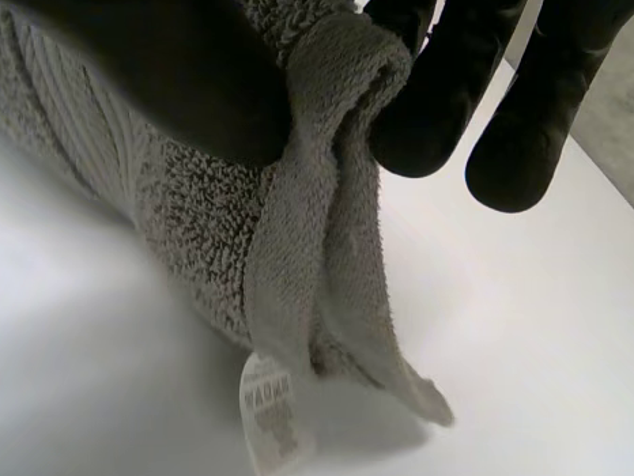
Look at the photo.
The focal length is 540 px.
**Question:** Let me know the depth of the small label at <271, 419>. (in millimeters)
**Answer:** 205 millimeters.

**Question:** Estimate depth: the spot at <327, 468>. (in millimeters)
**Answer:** 207 millimeters.

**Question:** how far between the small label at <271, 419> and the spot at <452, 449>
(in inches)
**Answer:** 3.6 inches.

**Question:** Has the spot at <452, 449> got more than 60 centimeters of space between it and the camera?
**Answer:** No.

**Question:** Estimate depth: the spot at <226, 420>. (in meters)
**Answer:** 0.196 meters.

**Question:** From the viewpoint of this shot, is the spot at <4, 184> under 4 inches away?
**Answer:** No.

